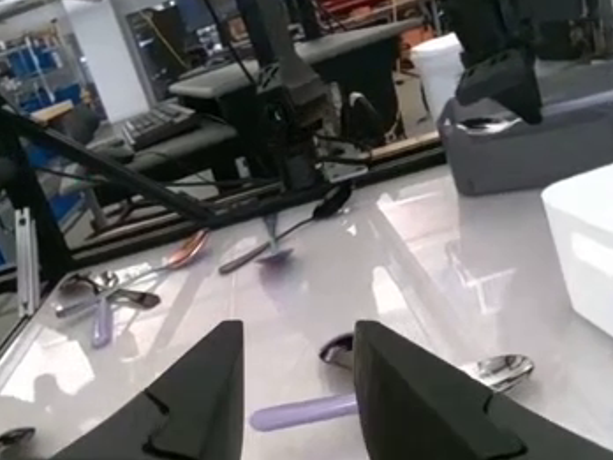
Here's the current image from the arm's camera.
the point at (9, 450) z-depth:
396mm
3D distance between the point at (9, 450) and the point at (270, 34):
521mm
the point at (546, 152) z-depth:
598mm
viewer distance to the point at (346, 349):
408mm
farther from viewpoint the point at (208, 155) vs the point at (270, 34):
the point at (208, 155)
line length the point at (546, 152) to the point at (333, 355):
332mm
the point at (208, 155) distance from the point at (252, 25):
474mm
